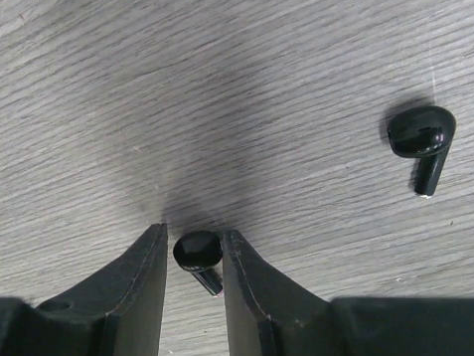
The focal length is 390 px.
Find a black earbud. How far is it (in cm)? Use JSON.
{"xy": [420, 131], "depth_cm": 11.1}
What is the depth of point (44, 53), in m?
0.131
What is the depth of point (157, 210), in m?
0.151
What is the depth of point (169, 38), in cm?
12.3
